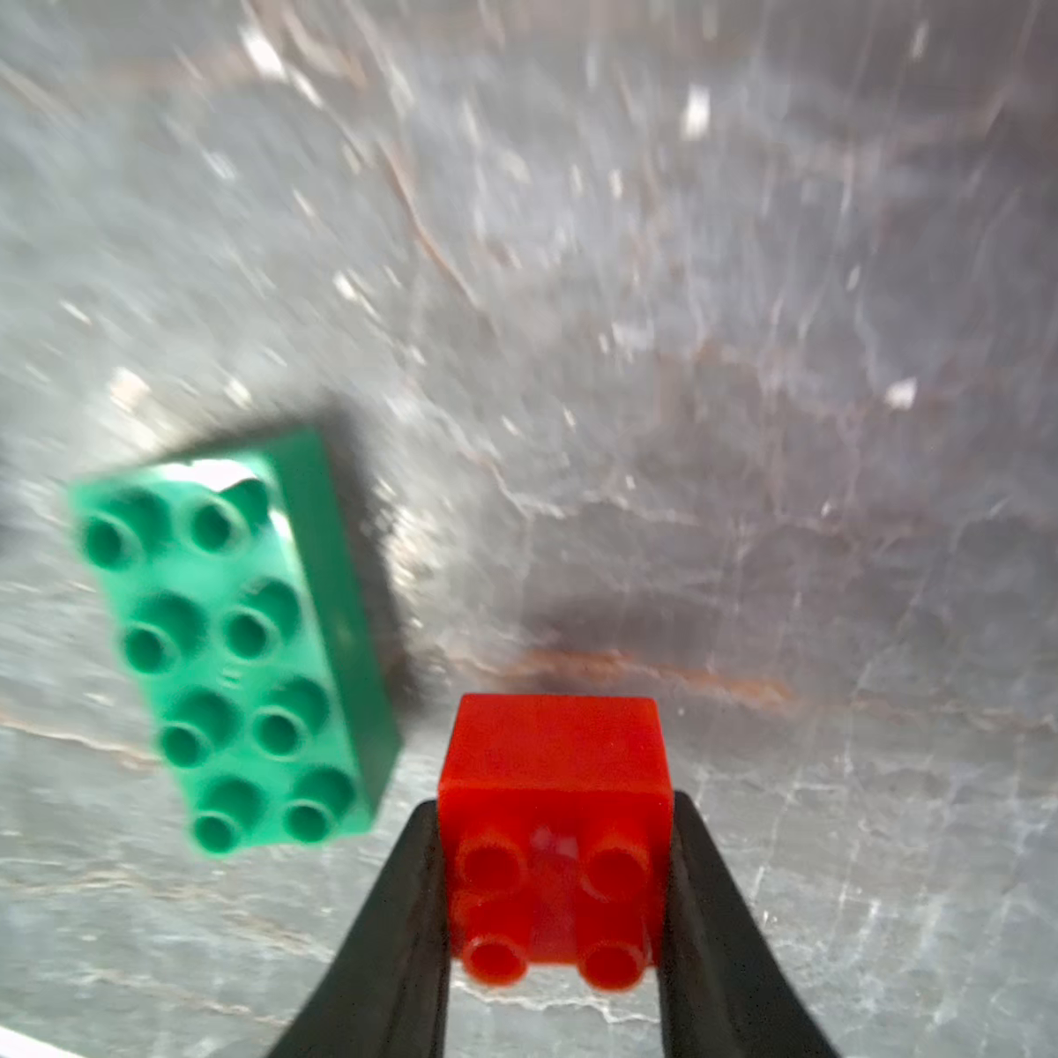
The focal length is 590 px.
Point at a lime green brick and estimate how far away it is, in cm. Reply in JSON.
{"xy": [212, 538], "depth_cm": 8.6}
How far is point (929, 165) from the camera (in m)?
0.089
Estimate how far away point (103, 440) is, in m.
0.104
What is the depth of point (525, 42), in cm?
8.6
